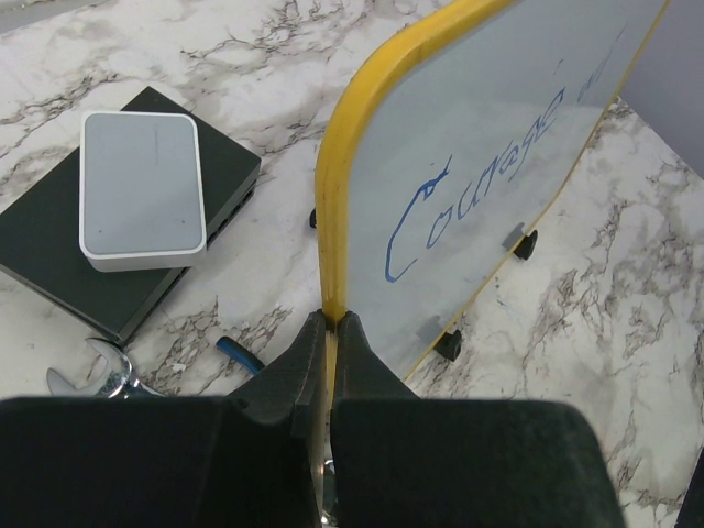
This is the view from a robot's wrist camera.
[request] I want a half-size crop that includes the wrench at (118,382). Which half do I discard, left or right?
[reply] right
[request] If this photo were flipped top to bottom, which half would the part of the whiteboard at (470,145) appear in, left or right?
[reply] right
